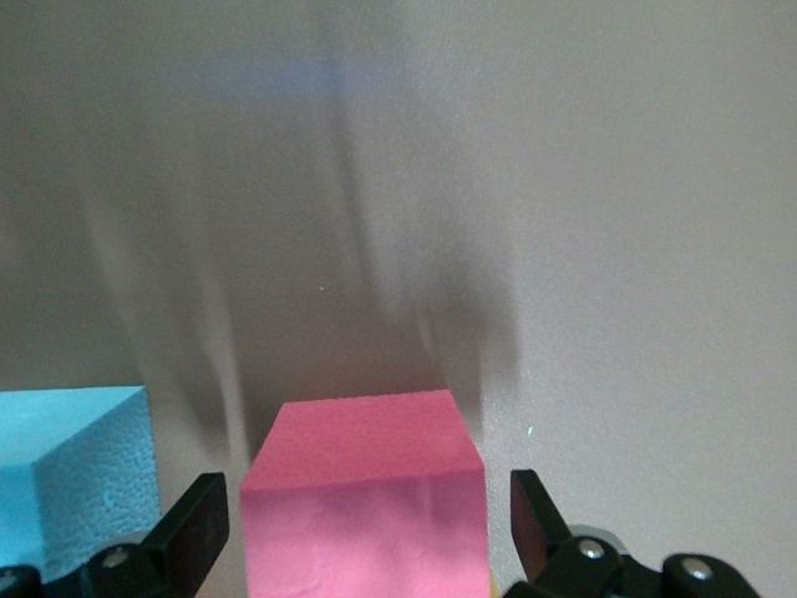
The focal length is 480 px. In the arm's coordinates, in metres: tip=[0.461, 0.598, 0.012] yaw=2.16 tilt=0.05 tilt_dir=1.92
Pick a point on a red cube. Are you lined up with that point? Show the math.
Red cube: pixel (364, 492)
Going straight down, the gripper lands at: (369, 476)
Offset right in the picture ≈ -0.001 m
Offset up in the picture ≈ 0.021 m, after correcting for the viewing angle (in raw pixels, the point is below the landing spot)
Picture right, in the arm's axes = (cos(yaw), sin(yaw)) = (cos(2.16), sin(2.16)) = (-0.556, 0.831)
Picture up, in the arm's axes = (-sin(yaw), cos(yaw)) = (-0.831, -0.556)
Move = offset right * picture right + offset up * picture up = -0.001 * (-0.556, 0.831) + 0.021 * (-0.831, -0.556) = (-0.017, -0.013) m
Goal = tip + move = (0.461, 0.598) + (-0.017, -0.013) = (0.444, 0.585) m
Length of the move = sqrt((-0.017)^2 + (-0.013)^2) = 0.021 m
Lined up (within 0.02 m)? 0.021 >= 0.02, so no
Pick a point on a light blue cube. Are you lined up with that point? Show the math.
Light blue cube: pixel (74, 480)
Going straight down, the gripper lands at: (369, 476)
Offset right in the picture ≈ -0.077 m
Offset up in the picture ≈ 0.018 m
Picture right, in the arm's axes = (cos(yaw), sin(yaw)) = (cos(2.16), sin(2.16)) = (-0.556, 0.831)
Picture up, in the arm's axes = (-sin(yaw), cos(yaw)) = (-0.831, -0.556)
Move = offset right * picture right + offset up * picture up = -0.077 * (-0.556, 0.831) + 0.018 * (-0.831, -0.556) = (0.028, -0.074) m
Goal = tip + move = (0.461, 0.598) + (0.028, -0.074) = (0.489, 0.524) m
Length of the move = sqrt(0.028^2 + (-0.074)^2) = 0.079 m
Lined up (within 0.02 m)? 0.079 >= 0.02, so no
